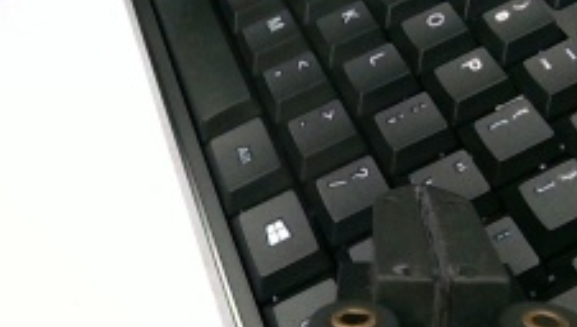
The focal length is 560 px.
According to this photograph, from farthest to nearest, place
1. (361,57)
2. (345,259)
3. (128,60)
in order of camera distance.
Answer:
(128,60)
(361,57)
(345,259)

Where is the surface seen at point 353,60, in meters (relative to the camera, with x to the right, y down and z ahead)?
(0.017, -0.027, 0.144)

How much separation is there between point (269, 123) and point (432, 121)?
0.140 ft

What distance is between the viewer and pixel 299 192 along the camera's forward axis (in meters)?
0.134

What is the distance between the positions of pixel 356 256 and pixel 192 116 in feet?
0.235

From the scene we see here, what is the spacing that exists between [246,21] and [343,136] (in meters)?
0.053

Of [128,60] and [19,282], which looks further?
[128,60]

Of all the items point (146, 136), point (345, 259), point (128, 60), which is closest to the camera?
point (345, 259)

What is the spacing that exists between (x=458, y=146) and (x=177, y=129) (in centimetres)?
7.6

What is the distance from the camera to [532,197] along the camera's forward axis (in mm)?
110

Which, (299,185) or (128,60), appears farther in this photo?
(128,60)

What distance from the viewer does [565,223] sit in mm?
105

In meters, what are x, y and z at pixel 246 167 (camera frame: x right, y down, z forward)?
(-0.010, 0.001, 0.138)

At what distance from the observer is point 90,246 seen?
158mm

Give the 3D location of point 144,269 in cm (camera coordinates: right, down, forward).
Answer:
(-3.7, 2.8, 15.0)

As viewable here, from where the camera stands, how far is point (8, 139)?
189mm

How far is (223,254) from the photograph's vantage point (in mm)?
132

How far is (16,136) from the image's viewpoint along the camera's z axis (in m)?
0.189

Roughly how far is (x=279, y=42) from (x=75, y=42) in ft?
0.291

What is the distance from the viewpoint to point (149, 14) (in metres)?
0.185

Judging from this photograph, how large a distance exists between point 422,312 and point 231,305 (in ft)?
0.209

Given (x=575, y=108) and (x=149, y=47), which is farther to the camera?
(x=149, y=47)

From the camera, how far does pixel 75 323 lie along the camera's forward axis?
147mm
